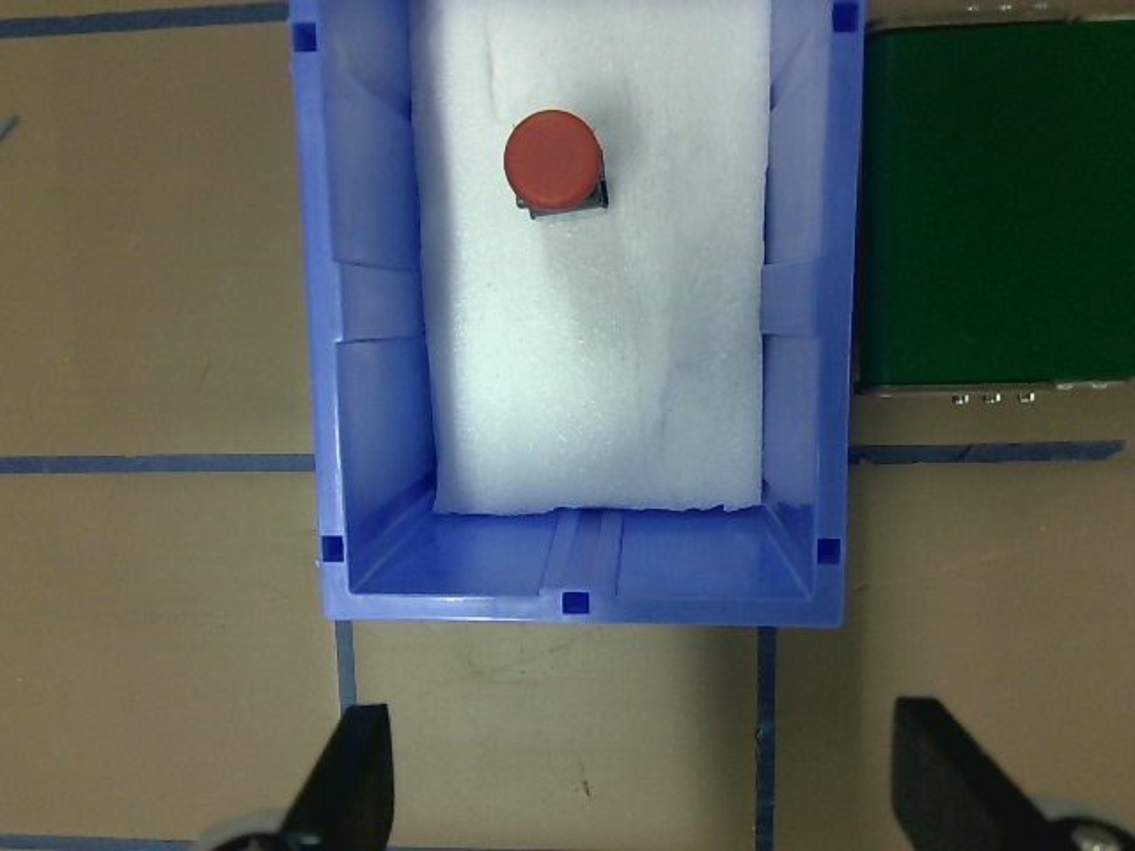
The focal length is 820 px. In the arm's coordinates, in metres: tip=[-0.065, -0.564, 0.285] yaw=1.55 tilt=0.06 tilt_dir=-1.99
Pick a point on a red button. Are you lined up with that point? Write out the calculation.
Red button: at (554, 158)
Going straight down, the gripper lands at: (630, 496)
Offset right in the image ≈ -0.028 m
Offset up in the image ≈ 0.148 m
Image right, in the arm's axes = (cos(yaw), sin(yaw)) = (cos(1.55), sin(1.55)) = (0.021, 1.000)
Image up, in the arm's axes = (-sin(yaw), cos(yaw)) = (-1.000, 0.021)
Move = offset right · image right + offset up · image up = -0.028 · (0.021, 1.000) + 0.148 · (-1.000, 0.021) = (-0.149, -0.025) m
Target = tip + move = (-0.065, -0.564) + (-0.149, -0.025) = (-0.214, -0.589) m
Length of the move = √((-0.149)² + (-0.025)²) = 0.151 m
Lined up (within 0.02 m)? 0.151 ≥ 0.02, so no
